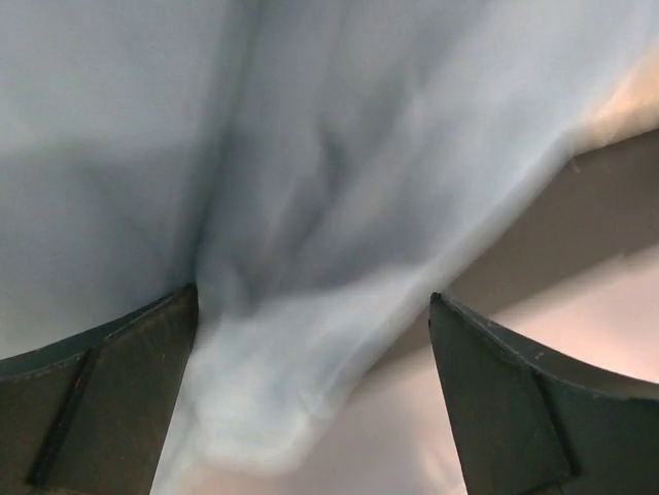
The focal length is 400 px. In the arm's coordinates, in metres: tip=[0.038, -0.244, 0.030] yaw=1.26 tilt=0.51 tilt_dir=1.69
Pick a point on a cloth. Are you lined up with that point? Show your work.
Cloth: pixel (342, 186)
Spot straight below the gripper: (287, 260)
Offset right in the image ≈ 0.026 m
Offset up in the image ≈ 0.027 m
Image right, in the arm's axes = (cos(yaw), sin(yaw)) = (cos(1.26), sin(1.26)) = (0.306, 0.952)
Image up, in the arm's axes = (-sin(yaw), cos(yaw)) = (-0.952, 0.306)
Move = offset right · image right + offset up · image up = 0.026 · (0.306, 0.952) + 0.027 · (-0.952, 0.306) = (-0.018, 0.033) m
Goal = tip + move = (0.038, -0.244) + (-0.018, 0.033) = (0.020, -0.211) m
Distance to move = √((-0.018)² + 0.033²) = 0.038 m
Lined up (within 0.02 m)? 0.038 ≥ 0.02, so no
